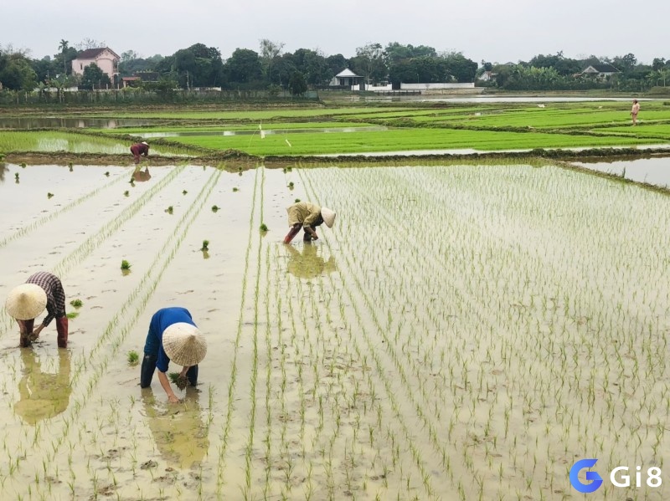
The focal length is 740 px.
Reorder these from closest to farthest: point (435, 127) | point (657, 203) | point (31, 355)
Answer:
1. point (31, 355)
2. point (657, 203)
3. point (435, 127)

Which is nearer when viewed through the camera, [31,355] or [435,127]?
[31,355]

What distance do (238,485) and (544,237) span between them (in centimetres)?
663

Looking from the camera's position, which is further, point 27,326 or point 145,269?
point 145,269

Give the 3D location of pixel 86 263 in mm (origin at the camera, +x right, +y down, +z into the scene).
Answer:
(-2950, 159, 8773)

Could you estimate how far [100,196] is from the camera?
13.8 m

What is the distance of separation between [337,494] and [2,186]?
13555 mm

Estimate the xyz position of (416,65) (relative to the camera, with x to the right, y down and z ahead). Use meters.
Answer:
(8.07, -18.30, 73.00)

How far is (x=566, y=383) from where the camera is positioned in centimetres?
514

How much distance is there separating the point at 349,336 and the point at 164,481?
244 centimetres

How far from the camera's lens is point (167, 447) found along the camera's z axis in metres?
4.44

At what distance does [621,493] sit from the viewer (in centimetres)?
386

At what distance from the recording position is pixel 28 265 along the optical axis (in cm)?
874

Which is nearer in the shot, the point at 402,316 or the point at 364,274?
the point at 402,316

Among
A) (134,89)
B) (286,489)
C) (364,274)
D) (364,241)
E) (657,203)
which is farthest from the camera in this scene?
(134,89)

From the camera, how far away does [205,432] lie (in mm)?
4602

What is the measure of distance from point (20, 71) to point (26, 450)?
4874 cm

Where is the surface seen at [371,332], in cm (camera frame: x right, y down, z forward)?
(31, 70, 626)

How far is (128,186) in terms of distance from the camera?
15.3 m

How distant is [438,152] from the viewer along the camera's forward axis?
64.1 feet

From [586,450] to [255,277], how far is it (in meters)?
4.58

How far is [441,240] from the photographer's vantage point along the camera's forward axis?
31.1ft

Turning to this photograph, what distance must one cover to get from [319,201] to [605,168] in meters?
7.36
